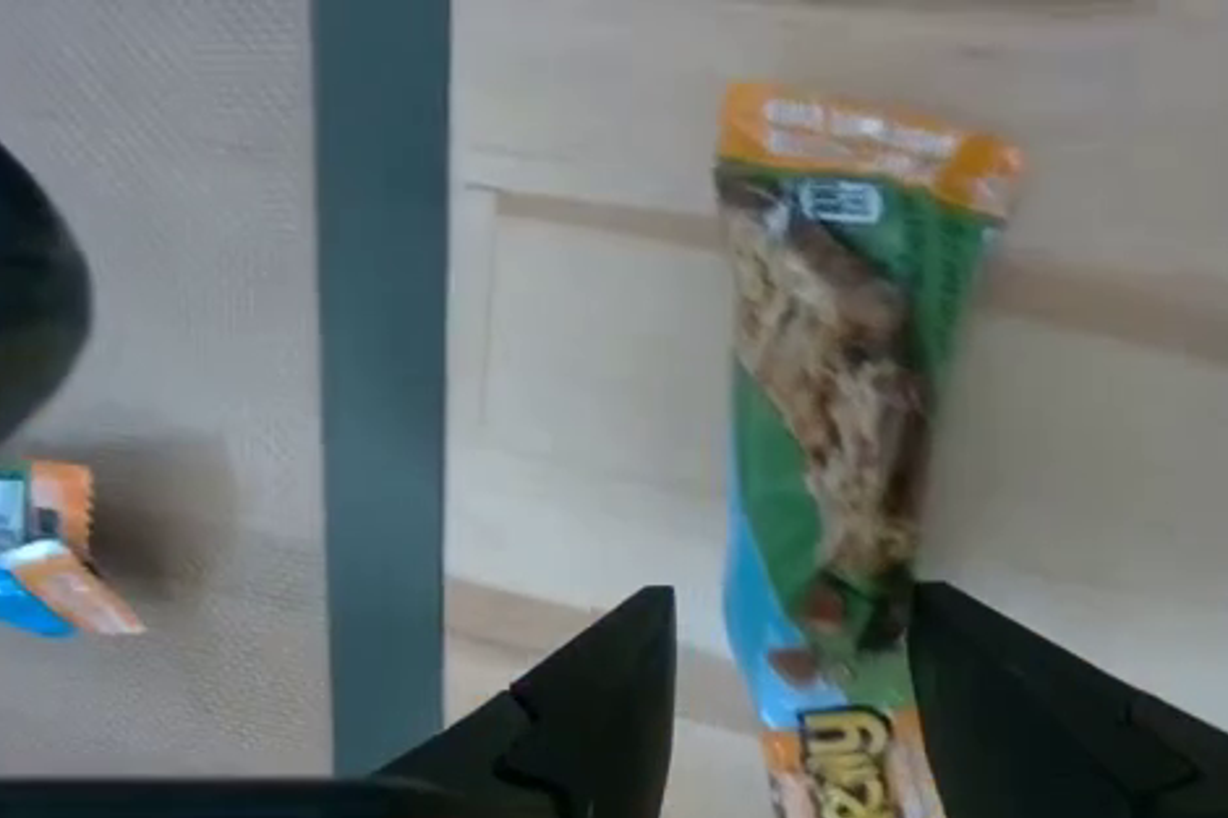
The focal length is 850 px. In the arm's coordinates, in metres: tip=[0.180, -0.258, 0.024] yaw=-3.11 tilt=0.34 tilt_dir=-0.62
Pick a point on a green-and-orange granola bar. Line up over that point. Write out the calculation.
Green-and-orange granola bar: at (834, 448)
Where the gripper would land: (811, 609)
Offset right in the image ≈ 0.003 m
Offset up in the image ≈ 0.023 m
Image right, in the arm's axes = (cos(yaw), sin(yaw)) = (cos(-3.11), sin(-3.11)) = (-1.000, -0.032)
Image up, in the arm's axes = (-sin(yaw), cos(yaw)) = (0.032, -1.000)
Move = offset right * image right + offset up * image up = 0.003 * (-1.000, -0.032) + 0.023 * (0.032, -1.000) = (-0.002, -0.023) m
Goal = tip + move = (0.180, -0.258) + (-0.002, -0.023) = (0.178, -0.281) m
Distance to move = sqrt((-0.002)^2 + (-0.023)^2) = 0.023 m
Lined up before moving (within 0.02 m)? 0.023 >= 0.02, so no
